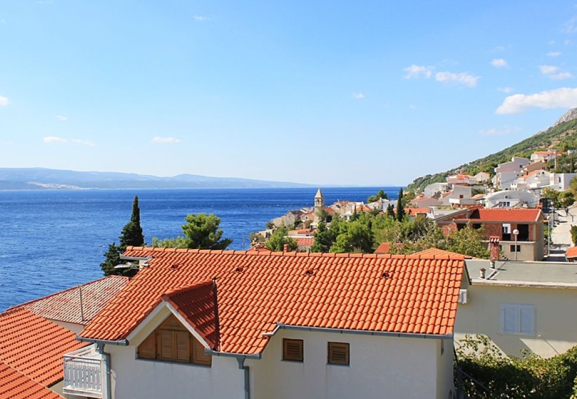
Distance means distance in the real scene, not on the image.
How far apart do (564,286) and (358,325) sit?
11976mm

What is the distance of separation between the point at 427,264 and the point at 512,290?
8892mm

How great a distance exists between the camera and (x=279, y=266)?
15.7m

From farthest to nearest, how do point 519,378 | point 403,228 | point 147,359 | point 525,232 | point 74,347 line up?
point 403,228 → point 525,232 → point 74,347 → point 519,378 → point 147,359

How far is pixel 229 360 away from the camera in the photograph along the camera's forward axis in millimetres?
12746

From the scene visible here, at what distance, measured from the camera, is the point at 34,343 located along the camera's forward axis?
62.6 ft

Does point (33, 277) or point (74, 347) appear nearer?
point (74, 347)

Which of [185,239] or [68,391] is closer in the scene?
[68,391]

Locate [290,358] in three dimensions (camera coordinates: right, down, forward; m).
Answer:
(0.04, 4.10, 13.61)

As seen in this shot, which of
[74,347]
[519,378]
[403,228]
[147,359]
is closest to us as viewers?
[147,359]

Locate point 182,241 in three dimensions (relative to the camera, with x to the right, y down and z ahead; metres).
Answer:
(-10.53, 4.18, 50.95)

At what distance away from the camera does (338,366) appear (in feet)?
43.2

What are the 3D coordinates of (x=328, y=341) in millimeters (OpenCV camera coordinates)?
(987, 3574, 13308)

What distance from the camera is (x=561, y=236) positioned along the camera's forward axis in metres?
70.6

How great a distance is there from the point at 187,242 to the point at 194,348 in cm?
3714

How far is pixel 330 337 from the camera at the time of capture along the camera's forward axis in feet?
43.5

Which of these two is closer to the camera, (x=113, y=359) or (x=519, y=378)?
(x=113, y=359)

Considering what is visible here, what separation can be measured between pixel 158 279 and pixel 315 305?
5016mm

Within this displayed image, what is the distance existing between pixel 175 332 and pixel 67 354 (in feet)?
15.0

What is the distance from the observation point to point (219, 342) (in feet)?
41.4

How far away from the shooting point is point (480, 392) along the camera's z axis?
17.2 m

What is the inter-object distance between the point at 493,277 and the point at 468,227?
2723 centimetres

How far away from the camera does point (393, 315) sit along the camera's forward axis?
42.5 ft
